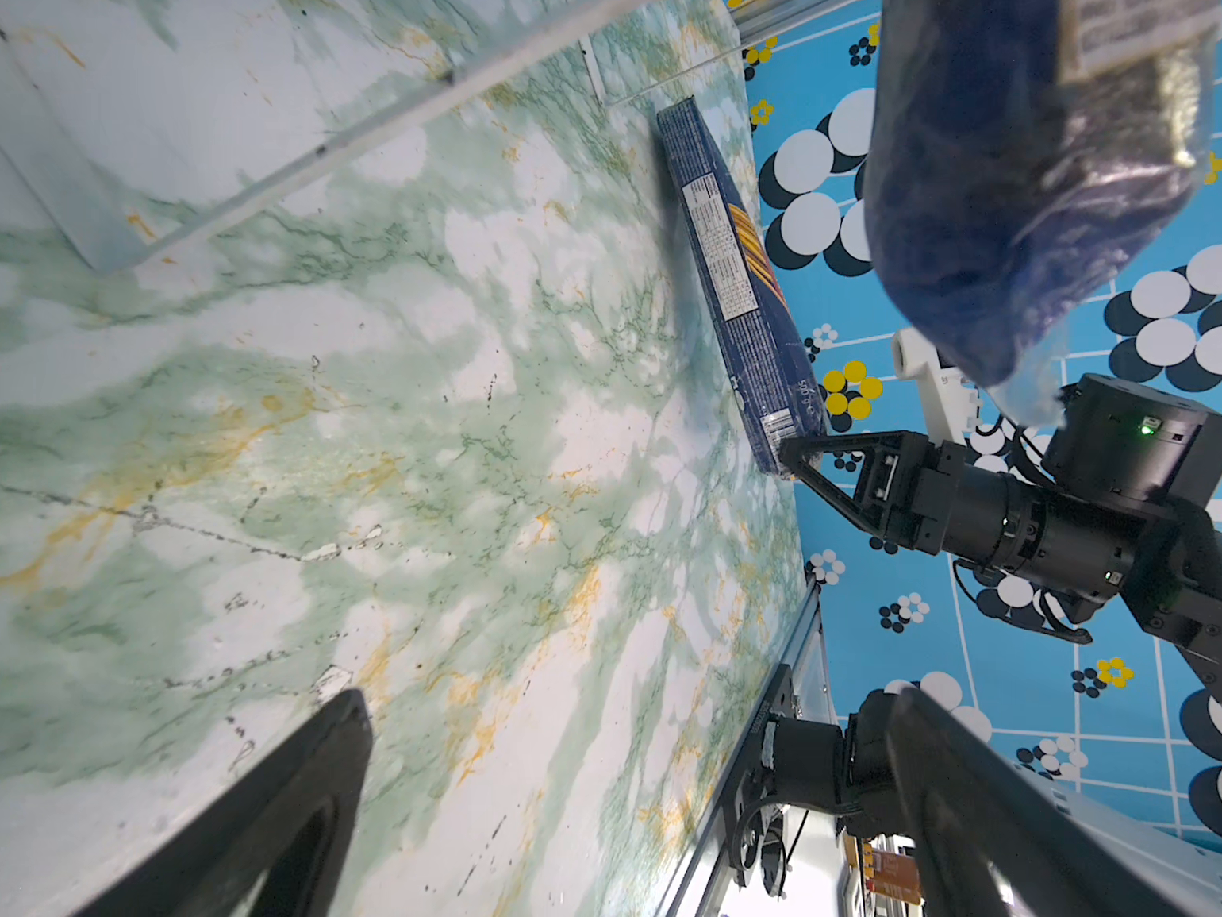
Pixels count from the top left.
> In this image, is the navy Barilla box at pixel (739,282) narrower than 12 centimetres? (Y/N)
Y
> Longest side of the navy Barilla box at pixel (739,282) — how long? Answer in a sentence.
I'd guess 24.2 centimetres.
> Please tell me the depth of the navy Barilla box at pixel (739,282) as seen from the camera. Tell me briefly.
37.8 centimetres, roughly.
